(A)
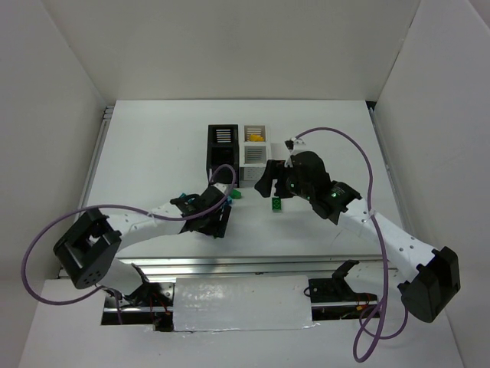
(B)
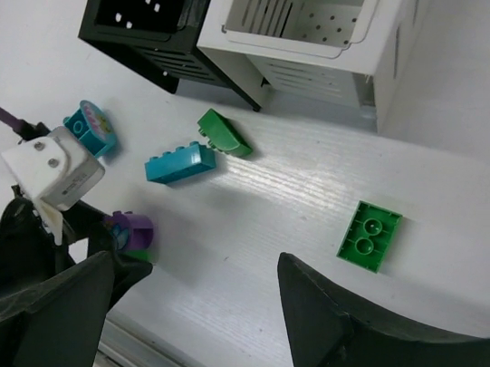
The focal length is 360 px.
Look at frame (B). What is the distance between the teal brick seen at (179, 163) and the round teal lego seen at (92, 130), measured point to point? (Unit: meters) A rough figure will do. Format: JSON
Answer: {"estimate_m": 0.11}
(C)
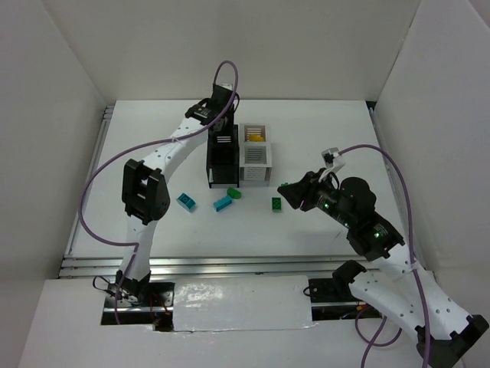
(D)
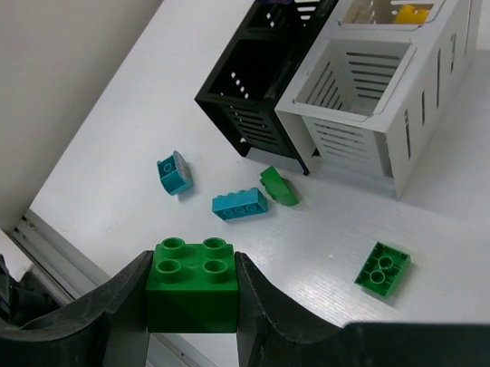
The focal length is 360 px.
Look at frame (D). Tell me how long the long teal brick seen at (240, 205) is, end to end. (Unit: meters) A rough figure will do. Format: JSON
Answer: {"estimate_m": 0.07}
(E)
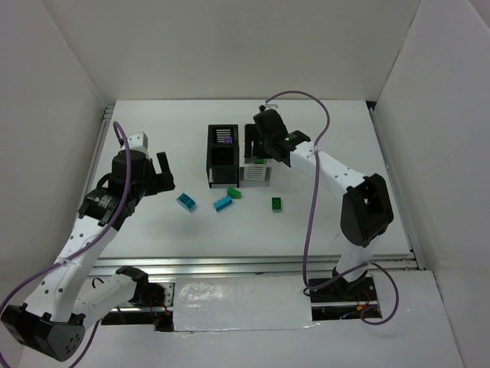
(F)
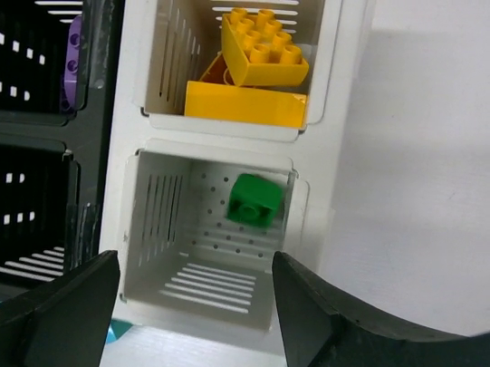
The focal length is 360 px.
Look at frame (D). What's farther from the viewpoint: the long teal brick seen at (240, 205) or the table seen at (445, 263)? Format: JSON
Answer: {"estimate": "long teal brick"}
